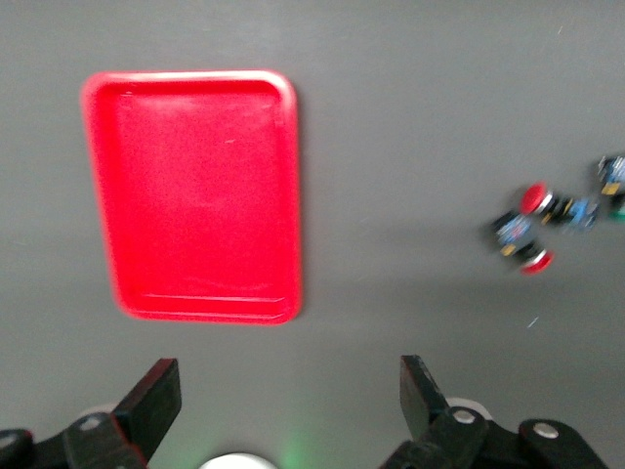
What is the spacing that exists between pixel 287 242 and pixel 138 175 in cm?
22.3

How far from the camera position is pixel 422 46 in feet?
1.44

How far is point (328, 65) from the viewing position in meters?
0.45

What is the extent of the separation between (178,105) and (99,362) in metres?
0.43

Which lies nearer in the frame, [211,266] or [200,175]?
[200,175]

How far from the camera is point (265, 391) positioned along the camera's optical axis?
59.7 centimetres

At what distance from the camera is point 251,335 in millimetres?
570

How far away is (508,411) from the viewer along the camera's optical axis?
1.863 ft

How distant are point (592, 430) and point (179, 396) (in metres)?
0.66

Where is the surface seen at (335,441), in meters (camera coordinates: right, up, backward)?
(0.032, -0.330, -0.614)

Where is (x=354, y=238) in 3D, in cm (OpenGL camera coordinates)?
(5.2, 0.0, -51.2)

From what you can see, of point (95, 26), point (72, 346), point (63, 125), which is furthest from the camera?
point (72, 346)

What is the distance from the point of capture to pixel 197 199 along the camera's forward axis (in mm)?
515

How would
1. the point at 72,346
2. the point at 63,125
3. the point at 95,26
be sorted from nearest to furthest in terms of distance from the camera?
the point at 95,26 → the point at 63,125 → the point at 72,346

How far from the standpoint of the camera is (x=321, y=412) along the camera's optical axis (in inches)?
23.60

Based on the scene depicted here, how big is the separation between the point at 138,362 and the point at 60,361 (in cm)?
13.6

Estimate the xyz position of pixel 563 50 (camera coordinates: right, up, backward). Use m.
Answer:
(0.282, 0.214, -0.426)

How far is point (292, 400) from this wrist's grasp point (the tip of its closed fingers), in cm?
47.5

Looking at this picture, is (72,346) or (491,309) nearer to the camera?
(491,309)

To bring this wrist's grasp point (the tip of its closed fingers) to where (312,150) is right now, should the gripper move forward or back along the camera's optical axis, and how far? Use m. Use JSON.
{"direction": "forward", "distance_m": 0.319}

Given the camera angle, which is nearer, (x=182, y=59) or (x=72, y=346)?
(x=182, y=59)

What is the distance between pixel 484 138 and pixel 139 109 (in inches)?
17.26

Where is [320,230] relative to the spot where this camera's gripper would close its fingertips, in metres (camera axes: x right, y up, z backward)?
(0.017, 0.074, -0.348)

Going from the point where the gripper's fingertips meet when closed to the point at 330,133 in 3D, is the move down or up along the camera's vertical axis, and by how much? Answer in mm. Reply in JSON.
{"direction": "up", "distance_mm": 194}

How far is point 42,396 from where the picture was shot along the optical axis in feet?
2.11

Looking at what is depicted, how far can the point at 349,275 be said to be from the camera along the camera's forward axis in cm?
52.8

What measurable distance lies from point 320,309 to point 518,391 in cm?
31.8
